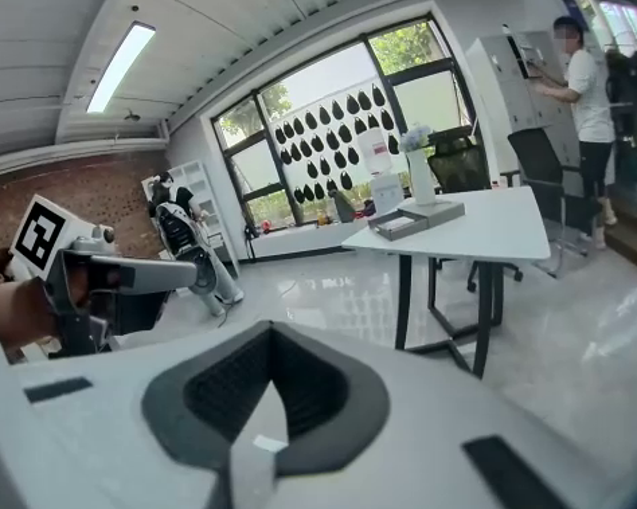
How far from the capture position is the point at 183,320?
80.41 inches

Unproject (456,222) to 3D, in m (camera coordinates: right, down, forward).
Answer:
(0.529, -0.107, 0.720)

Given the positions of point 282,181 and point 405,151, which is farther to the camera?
point 282,181

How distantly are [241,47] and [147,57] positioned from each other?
45.99 inches

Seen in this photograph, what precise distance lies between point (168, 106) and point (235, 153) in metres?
1.39

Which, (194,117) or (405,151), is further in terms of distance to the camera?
(194,117)

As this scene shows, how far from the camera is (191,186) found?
8.677ft

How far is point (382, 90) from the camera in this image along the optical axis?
2058mm

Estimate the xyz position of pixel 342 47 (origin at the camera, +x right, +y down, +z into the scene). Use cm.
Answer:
(43.8, -260.3, 185.0)

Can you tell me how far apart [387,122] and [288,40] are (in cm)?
160.1

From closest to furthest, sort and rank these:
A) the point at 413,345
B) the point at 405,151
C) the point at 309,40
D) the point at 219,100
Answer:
1. the point at 405,151
2. the point at 413,345
3. the point at 309,40
4. the point at 219,100

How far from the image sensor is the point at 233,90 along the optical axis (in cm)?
214.0

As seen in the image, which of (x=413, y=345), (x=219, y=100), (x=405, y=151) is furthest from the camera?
(x=219, y=100)

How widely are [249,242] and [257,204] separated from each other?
2.171 feet

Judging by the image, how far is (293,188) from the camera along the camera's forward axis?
294.6 centimetres

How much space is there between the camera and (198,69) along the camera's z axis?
164.2 centimetres

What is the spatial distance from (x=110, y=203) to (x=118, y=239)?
1.909 feet

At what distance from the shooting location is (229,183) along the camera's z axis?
9.844 feet

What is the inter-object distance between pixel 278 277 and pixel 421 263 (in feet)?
5.47

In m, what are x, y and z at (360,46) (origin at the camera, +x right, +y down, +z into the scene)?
(0.683, -2.593, 1.827)

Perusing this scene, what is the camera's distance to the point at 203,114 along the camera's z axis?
7.918ft

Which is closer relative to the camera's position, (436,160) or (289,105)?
(436,160)

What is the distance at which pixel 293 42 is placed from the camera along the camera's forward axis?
1.64 meters
